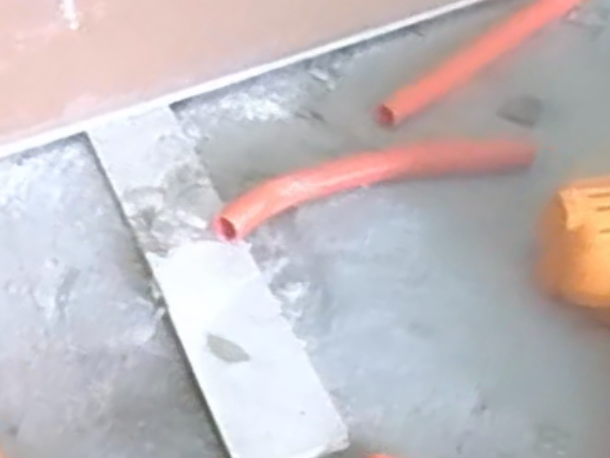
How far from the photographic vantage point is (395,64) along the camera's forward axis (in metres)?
0.797

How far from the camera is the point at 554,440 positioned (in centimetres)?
55.7

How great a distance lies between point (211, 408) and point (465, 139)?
27.1cm

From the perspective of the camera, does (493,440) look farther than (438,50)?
No

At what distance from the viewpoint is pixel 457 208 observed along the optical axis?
68.8cm

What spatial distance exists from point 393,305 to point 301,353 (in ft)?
0.213

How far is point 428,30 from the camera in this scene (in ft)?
2.655

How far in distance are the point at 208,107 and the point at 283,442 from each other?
29.2 cm

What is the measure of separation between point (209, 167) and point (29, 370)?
0.193 m

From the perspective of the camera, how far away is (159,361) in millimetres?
598

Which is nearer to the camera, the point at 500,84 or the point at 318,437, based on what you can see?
the point at 318,437

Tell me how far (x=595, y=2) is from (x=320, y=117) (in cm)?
25.1

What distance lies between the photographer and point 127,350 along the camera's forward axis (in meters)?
0.605

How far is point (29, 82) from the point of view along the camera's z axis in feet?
2.246

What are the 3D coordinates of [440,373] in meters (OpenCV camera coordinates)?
(0.075, 0.081, 0.584)

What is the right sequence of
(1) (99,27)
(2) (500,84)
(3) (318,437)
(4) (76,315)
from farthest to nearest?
(2) (500,84) > (1) (99,27) > (4) (76,315) > (3) (318,437)

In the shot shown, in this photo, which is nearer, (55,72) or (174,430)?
(174,430)

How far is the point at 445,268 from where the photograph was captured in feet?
2.118

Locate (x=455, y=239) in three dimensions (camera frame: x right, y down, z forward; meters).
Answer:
(0.095, 0.007, 0.668)

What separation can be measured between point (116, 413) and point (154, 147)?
0.214m

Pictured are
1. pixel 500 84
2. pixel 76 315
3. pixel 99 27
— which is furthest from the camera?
pixel 500 84

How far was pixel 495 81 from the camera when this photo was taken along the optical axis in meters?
0.767

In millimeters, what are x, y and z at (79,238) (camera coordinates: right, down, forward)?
(-147, 6, 667)
